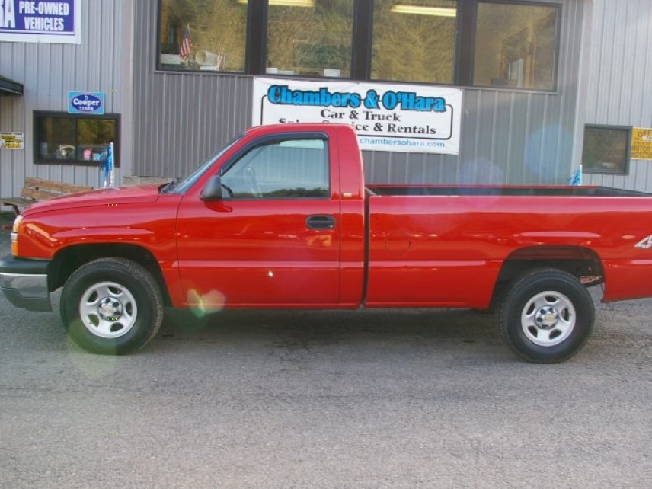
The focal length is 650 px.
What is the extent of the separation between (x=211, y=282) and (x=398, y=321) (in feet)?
7.19

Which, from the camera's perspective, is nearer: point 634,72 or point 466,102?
point 466,102

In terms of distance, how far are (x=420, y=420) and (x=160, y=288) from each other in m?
2.41

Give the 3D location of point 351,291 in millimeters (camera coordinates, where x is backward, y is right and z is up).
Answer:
(-5170, 205, -374)

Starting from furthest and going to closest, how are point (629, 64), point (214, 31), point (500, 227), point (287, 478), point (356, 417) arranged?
point (629, 64) → point (214, 31) → point (500, 227) → point (356, 417) → point (287, 478)

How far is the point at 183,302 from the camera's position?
17.1ft

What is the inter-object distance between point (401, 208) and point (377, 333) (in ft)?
4.92

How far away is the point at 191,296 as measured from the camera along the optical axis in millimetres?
5179

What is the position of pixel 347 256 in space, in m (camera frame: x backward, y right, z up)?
(-5.09, 0.17, -0.09)

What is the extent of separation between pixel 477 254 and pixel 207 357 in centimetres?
232

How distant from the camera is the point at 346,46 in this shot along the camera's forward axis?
1104 centimetres

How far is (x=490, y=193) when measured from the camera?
686cm

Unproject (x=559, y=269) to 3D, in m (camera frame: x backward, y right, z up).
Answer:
(-5.37, 1.96, -0.21)

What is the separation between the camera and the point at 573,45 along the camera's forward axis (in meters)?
11.2

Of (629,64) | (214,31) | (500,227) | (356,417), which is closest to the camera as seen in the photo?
(356,417)

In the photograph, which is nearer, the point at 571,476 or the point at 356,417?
the point at 571,476

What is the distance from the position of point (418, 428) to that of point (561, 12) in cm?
951

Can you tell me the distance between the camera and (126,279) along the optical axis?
5.10m

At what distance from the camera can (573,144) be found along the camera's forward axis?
1140cm

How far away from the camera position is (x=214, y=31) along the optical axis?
11.0 m

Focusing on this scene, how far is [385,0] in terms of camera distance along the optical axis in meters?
11.0

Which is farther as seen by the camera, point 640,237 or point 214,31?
point 214,31

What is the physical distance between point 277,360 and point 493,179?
739 cm
